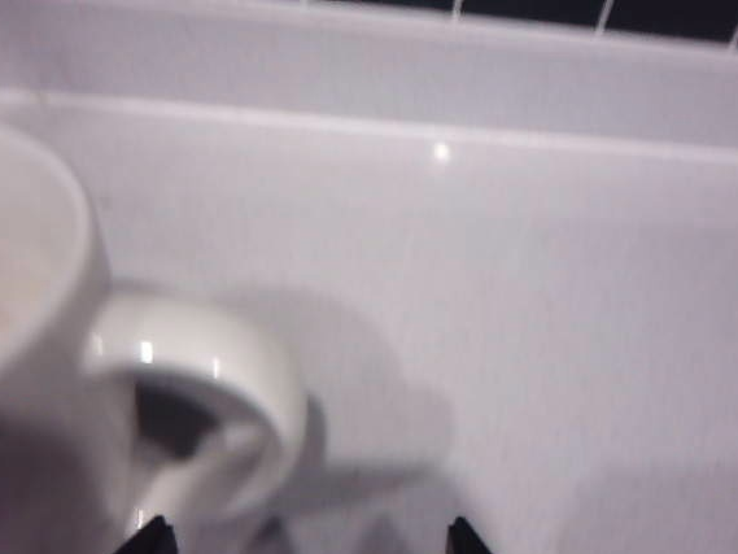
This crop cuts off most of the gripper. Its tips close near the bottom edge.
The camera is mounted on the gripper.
Is the white handle positioned to the left or right of the gripper in this frame?
left

Is the mug positioned to the left or right of the gripper in this frame?
left

how far ahead along the gripper direction is the mug
approx. 0.013m

